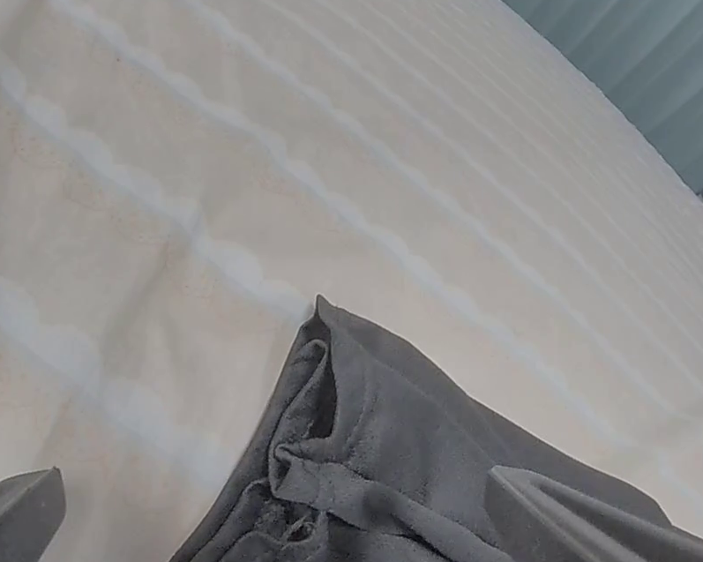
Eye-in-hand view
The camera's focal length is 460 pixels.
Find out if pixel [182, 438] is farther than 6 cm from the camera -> Yes
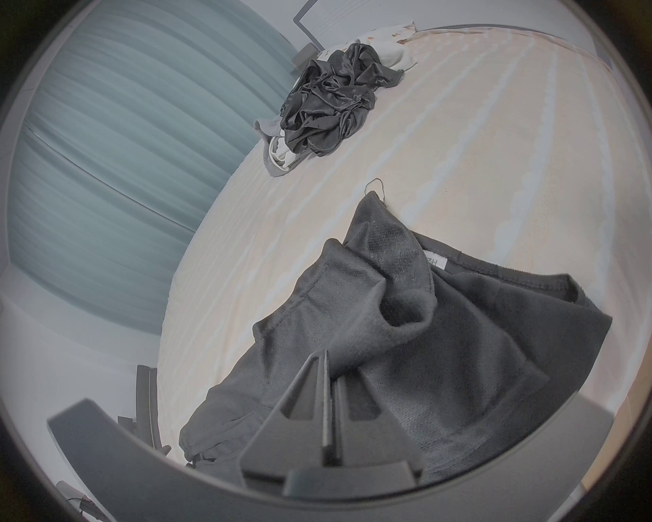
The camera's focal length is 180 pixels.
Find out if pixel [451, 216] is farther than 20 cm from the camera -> No
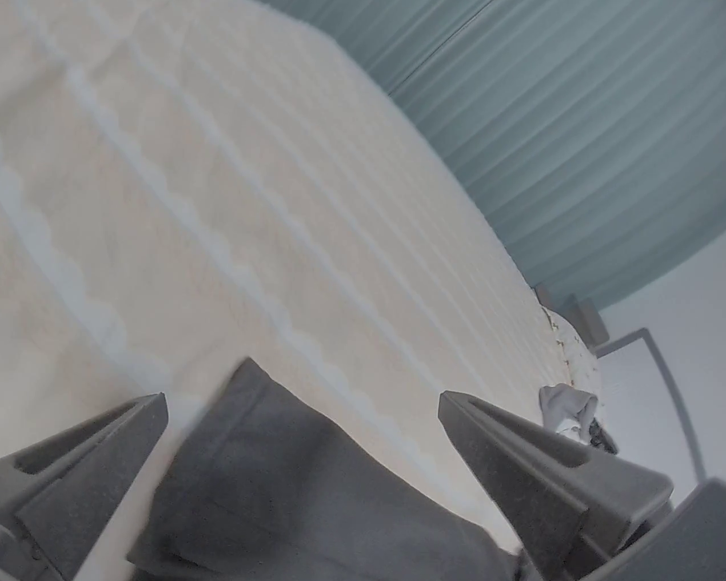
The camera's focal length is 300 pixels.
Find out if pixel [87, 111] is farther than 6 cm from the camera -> Yes
